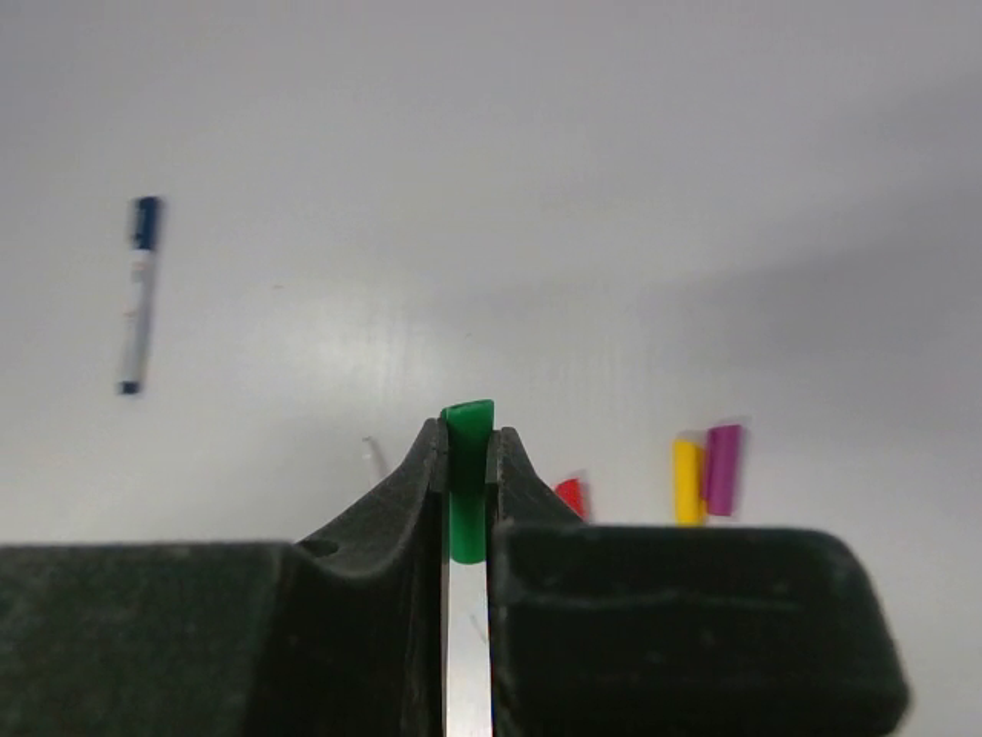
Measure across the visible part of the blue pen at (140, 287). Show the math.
Real size ≈ 13.9 cm
Edges: (132, 394), (148, 197)
Size in the image = √((148 − 132)² + (394 − 197)²) = 198 px
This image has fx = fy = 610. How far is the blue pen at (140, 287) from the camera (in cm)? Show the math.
Depth = focal length × real size / size in the image = 610 × 13.9 / 198 = 42.8 cm
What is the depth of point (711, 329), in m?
0.292
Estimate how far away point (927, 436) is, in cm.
25.6
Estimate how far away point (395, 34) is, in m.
0.393
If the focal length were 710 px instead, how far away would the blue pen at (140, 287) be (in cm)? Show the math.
Depth = focal length × real size / size in the image = 710 × 13.9 / 198 = 49.8 cm
